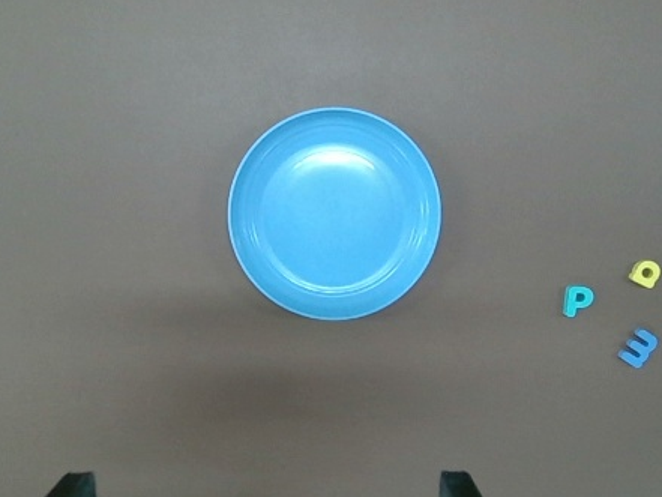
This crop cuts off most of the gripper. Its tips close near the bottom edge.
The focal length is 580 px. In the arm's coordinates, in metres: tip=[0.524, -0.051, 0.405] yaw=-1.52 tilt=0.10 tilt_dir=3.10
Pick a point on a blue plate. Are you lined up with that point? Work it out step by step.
Blue plate: at (334, 198)
Spot straight below the gripper: (299, 250)
Gap right in the image ≈ 0.034 m
Gap up in the image ≈ 0.048 m
Image right, in the arm's axes = (cos(yaw), sin(yaw)) = (cos(-1.52), sin(-1.52)) = (0.051, -0.999)
Image up, in the arm's axes = (-sin(yaw), cos(yaw)) = (0.999, 0.051)
Move = gap right × image right + gap up × image up = 0.034 × (0.051, -0.999) + 0.048 × (0.999, 0.051) = (0.050, -0.032) m
Target = tip + move = (0.524, -0.051) + (0.050, -0.032) = (0.574, -0.083) m
Length of the move = √(0.050² + (-0.032)²) = 0.059 m
Lined up (within 0.02 m)? 0.059 ≥ 0.02, so no
